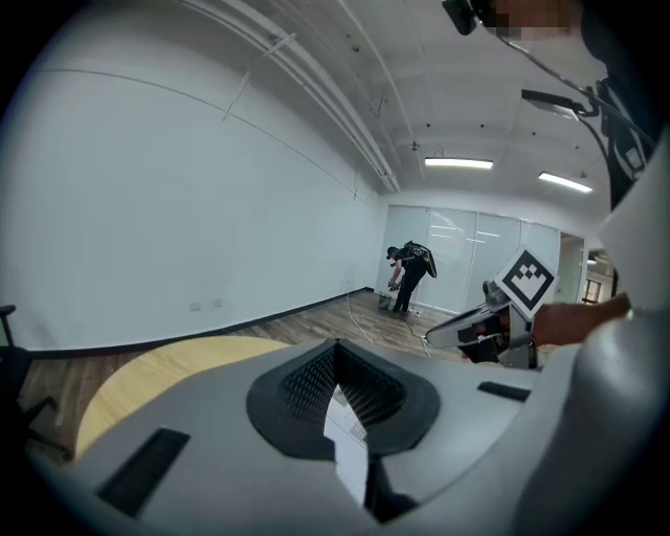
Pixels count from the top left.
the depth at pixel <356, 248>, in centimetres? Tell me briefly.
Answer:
Pixel <356, 248> lies at roughly 338 centimeters from the camera.
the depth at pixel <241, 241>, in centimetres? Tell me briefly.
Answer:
Pixel <241, 241> lies at roughly 143 centimeters from the camera.
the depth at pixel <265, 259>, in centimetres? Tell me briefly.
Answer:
Pixel <265, 259> lies at roughly 169 centimeters from the camera.
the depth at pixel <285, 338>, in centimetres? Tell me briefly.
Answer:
Pixel <285, 338> lies at roughly 158 centimeters from the camera.
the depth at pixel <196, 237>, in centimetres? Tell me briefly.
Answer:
Pixel <196, 237> lies at roughly 107 centimeters from the camera.
